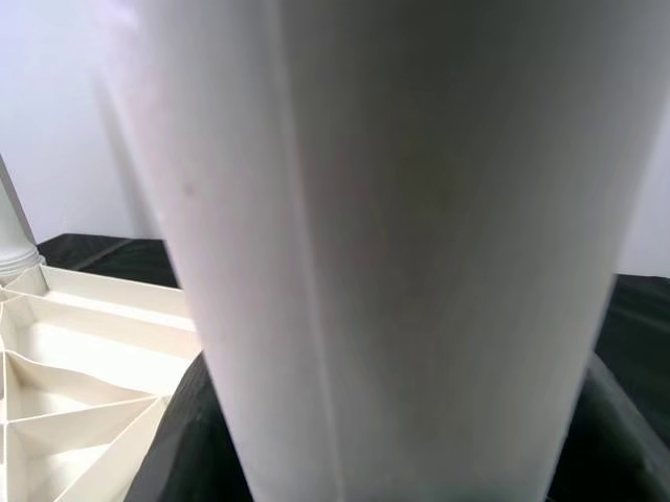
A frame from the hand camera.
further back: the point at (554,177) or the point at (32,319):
the point at (32,319)
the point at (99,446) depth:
275 millimeters
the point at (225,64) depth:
38 millimeters
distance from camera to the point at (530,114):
40 millimeters
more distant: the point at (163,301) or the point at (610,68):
the point at (163,301)
